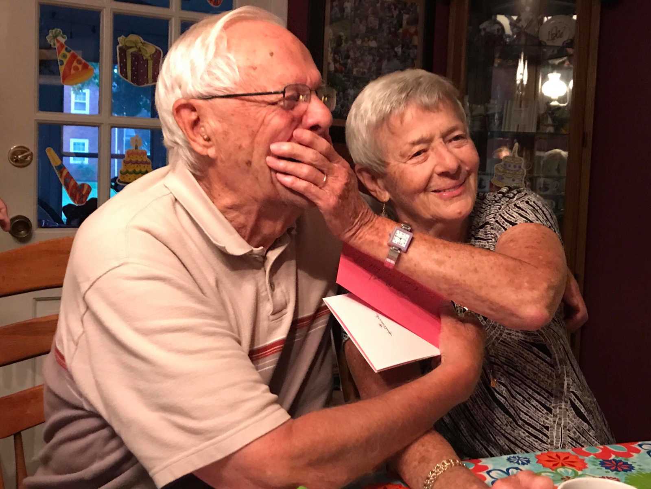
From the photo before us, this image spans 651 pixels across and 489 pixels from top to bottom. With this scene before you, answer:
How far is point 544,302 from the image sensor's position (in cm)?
103

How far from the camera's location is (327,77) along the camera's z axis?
116 inches

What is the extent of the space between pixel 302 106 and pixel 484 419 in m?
0.76

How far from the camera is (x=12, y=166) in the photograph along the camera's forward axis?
240 cm

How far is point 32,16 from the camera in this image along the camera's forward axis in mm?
2412

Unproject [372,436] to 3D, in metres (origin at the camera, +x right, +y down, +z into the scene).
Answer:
(0.07, 0.28, 0.86)

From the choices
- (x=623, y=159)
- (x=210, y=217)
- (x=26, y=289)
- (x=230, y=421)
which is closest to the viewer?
(x=230, y=421)

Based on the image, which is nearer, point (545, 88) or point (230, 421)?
point (230, 421)

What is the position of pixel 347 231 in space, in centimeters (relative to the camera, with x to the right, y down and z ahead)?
(4, -2, 103)

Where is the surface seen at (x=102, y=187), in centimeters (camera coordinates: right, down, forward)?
(-99, -25, 261)

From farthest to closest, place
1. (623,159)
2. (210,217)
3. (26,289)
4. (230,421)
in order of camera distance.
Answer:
1. (623,159)
2. (26,289)
3. (210,217)
4. (230,421)

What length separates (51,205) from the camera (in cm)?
254

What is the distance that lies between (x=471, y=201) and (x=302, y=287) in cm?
41

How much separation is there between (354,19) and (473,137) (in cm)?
87

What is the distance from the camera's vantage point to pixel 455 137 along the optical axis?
50.8 inches

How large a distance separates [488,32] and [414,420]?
8.67ft

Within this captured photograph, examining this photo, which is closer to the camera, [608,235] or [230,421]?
[230,421]

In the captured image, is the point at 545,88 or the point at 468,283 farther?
the point at 545,88

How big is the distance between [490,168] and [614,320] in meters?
0.98

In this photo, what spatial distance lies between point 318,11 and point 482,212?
1.91m

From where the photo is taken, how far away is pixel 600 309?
9.76 ft

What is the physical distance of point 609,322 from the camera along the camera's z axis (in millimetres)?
2934

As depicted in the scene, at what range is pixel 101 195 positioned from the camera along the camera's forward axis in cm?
262
